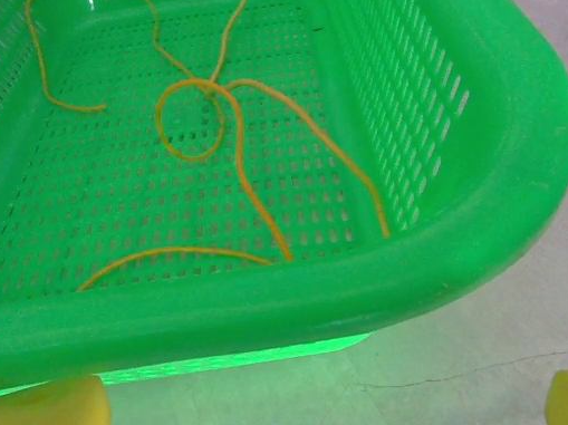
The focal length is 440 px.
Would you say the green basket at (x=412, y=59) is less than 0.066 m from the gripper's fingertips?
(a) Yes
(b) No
(b) No
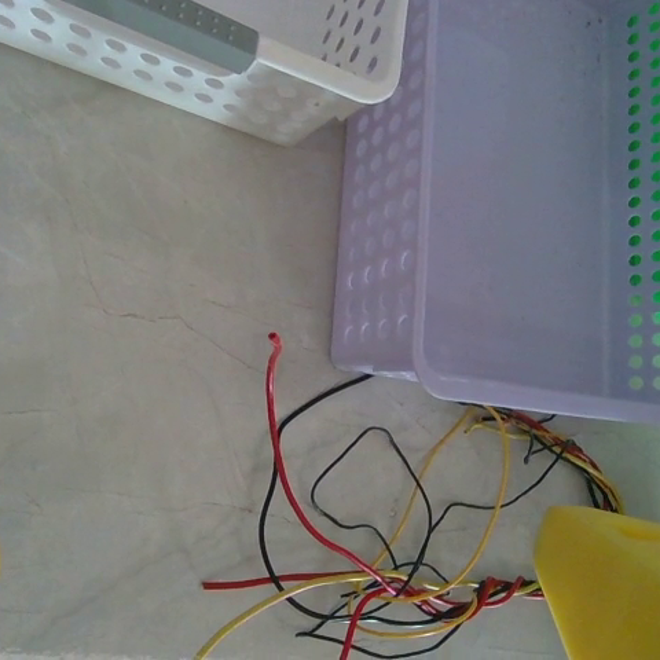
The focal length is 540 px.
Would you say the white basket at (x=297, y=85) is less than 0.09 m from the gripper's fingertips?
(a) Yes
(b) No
(b) No
